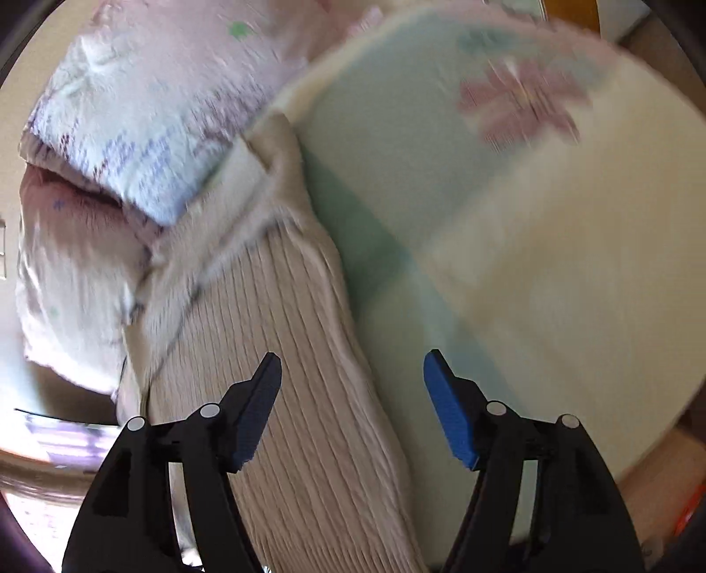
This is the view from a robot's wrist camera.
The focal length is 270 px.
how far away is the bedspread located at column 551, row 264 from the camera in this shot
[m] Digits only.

0.105

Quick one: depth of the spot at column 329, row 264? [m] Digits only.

0.163

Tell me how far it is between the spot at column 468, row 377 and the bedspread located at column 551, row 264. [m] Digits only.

0.069

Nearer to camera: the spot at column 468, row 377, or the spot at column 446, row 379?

spot at column 446, row 379

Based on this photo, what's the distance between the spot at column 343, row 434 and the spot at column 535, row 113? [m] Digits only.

0.232

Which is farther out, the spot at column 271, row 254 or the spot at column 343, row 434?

spot at column 271, row 254

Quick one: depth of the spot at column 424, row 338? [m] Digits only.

0.134

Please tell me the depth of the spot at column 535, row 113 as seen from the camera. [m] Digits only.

0.117

